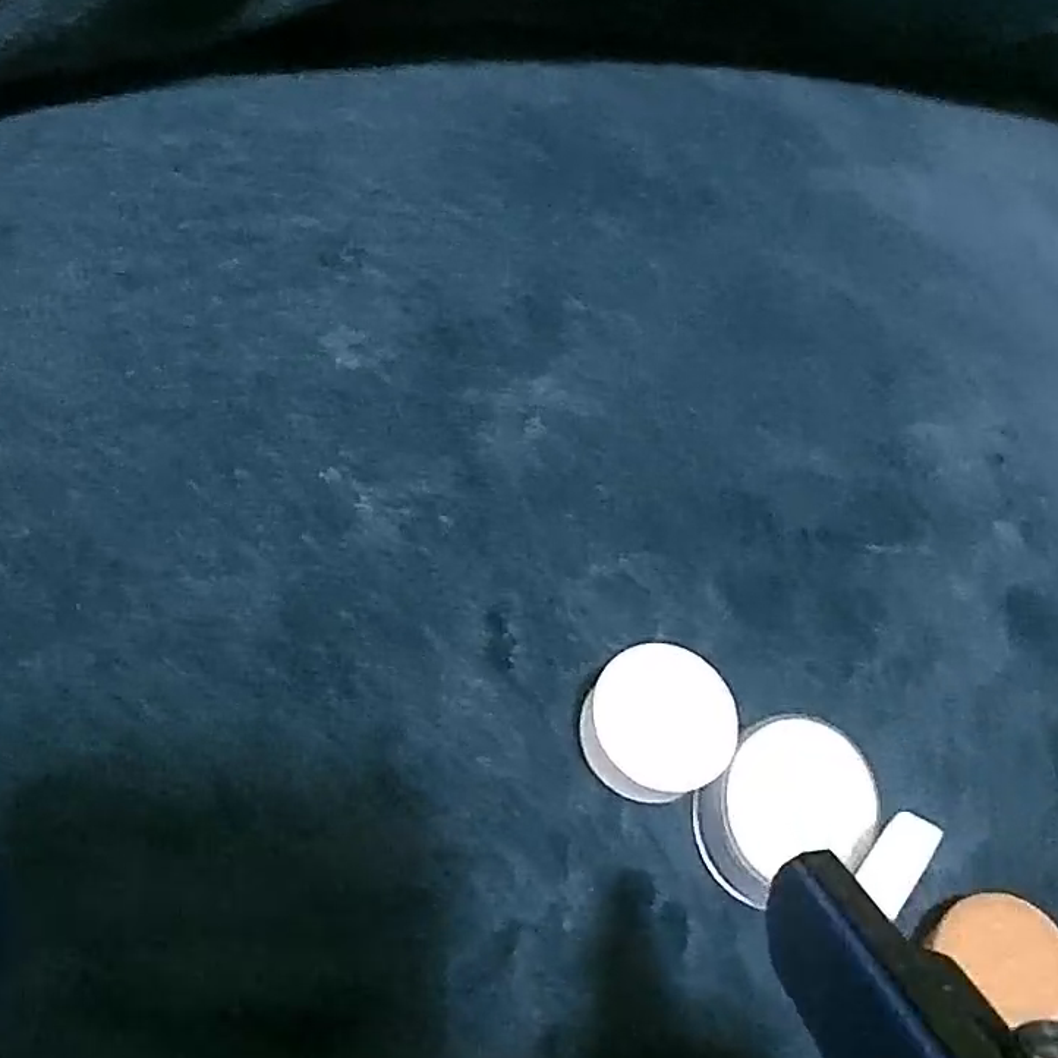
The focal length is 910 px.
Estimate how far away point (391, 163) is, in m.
0.23
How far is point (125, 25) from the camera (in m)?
0.21
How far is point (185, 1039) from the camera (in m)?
0.14
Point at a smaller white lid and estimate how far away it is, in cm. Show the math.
Location: (663, 720)
Endpoints: (628, 650), (685, 793)
Apparent size = √((685 - 628)² + (793 - 650)²) = 154 px
True size ≈ 2.8 cm
Distance from the camera = focal length × true size / apparent size = 910 × 2.8 / 154 = 16.5 cm
